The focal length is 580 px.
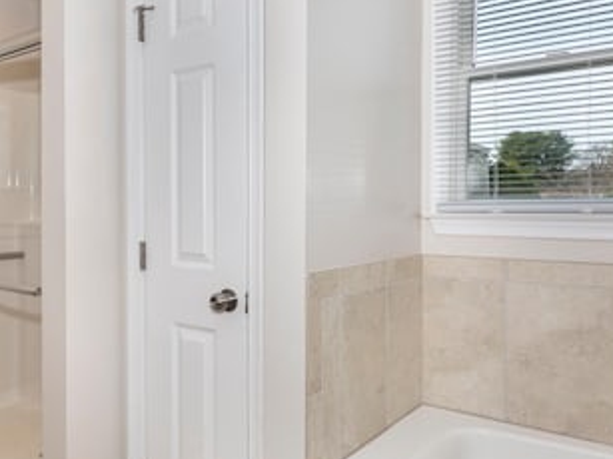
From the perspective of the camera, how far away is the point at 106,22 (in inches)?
71.5

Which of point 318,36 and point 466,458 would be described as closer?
point 318,36

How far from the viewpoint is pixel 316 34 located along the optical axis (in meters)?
1.57

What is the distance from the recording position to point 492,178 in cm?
216

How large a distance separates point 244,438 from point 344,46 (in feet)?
3.80

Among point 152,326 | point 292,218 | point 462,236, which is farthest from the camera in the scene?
point 462,236

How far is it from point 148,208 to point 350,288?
0.69 meters

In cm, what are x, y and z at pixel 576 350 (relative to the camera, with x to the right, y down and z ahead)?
(81, 37, 202)

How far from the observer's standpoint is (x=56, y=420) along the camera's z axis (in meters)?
1.74

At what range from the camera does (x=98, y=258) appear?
1808 mm

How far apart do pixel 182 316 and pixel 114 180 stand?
51cm

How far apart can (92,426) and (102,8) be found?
1373 mm

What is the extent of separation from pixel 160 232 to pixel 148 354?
16.2 inches

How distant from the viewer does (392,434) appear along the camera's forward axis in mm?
1959

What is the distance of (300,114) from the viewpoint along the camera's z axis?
154cm

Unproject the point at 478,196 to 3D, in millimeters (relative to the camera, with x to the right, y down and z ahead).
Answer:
(573, -118, 2189)

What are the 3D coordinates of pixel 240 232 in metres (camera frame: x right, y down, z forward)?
(-0.20, 0.01, 1.67)

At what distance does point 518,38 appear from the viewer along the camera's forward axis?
2.11 metres

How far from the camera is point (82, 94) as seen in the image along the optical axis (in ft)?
5.71

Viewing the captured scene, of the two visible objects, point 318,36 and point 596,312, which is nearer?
point 318,36

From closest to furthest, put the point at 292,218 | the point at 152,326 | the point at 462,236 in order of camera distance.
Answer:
the point at 292,218
the point at 152,326
the point at 462,236

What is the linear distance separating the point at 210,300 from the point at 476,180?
1.06m
